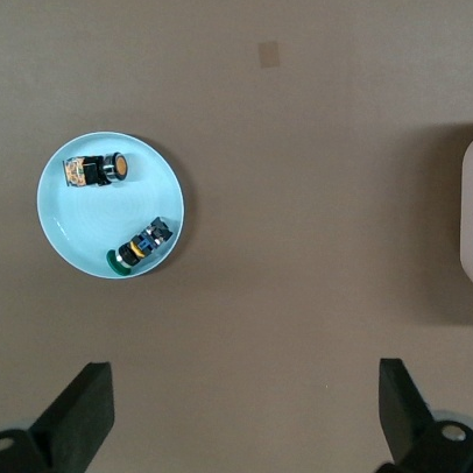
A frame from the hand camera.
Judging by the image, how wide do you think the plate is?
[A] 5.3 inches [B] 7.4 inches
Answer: B
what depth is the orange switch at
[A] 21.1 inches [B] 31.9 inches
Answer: A
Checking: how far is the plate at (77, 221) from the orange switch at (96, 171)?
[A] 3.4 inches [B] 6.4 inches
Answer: A
